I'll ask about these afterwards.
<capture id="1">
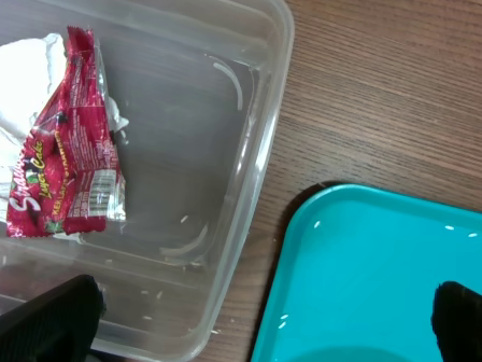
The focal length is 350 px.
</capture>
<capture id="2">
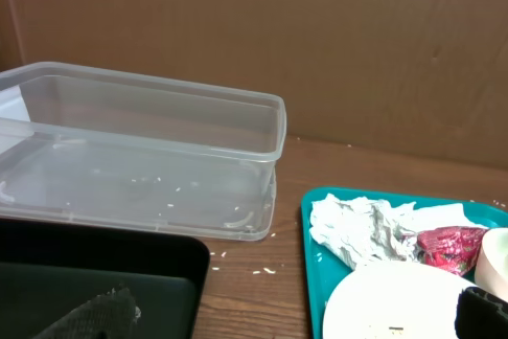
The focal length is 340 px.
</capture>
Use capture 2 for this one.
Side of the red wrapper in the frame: right.
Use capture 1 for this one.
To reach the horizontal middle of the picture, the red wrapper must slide right.
